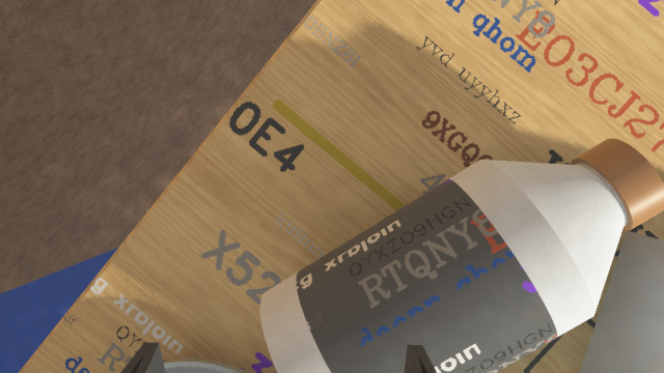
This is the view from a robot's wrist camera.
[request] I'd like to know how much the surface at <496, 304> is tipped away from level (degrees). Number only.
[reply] 1
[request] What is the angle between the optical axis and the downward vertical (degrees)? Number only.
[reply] 5
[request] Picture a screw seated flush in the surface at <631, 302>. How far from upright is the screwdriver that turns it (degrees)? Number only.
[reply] 90
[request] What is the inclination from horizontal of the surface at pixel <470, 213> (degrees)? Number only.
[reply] 47
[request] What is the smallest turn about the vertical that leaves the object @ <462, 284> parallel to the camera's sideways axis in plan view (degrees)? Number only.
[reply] 32
